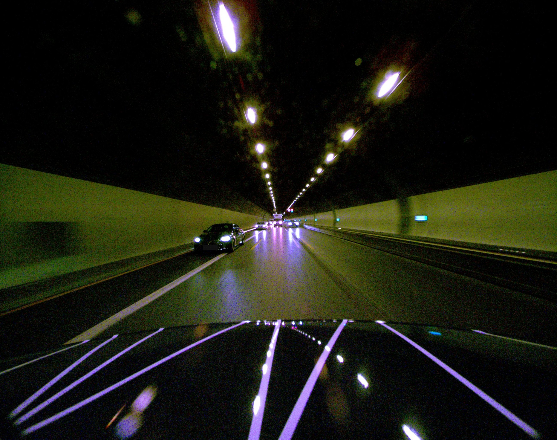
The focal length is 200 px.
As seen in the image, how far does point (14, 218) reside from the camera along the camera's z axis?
197 inches

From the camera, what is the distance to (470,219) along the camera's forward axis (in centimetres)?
1035

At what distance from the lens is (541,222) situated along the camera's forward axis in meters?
7.50

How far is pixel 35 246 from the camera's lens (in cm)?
538

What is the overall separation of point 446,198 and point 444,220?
1.35 metres

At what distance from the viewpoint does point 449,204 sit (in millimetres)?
11557

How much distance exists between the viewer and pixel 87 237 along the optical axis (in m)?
6.88

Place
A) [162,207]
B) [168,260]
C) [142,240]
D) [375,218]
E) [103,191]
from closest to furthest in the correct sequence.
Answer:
[103,191] < [168,260] < [142,240] < [162,207] < [375,218]

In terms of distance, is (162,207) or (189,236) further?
(189,236)

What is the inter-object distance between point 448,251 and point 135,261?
13887 mm

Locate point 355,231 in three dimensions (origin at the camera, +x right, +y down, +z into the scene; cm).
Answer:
(864, 107, 2222)

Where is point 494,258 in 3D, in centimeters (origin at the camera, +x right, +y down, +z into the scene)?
(790, 134, 719)

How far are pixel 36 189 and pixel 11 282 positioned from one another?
2459 mm

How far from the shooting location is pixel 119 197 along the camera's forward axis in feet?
26.8

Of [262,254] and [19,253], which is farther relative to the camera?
[262,254]

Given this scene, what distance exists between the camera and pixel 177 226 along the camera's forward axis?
510 inches

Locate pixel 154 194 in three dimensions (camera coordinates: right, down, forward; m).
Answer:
(-6.57, -1.44, 10.28)

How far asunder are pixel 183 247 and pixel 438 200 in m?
16.3

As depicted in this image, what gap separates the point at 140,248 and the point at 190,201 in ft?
18.9

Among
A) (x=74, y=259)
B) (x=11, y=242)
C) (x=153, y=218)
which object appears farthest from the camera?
(x=153, y=218)

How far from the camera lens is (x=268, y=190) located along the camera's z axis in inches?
1490

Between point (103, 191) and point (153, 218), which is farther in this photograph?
point (153, 218)

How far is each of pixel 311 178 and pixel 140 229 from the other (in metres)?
23.1
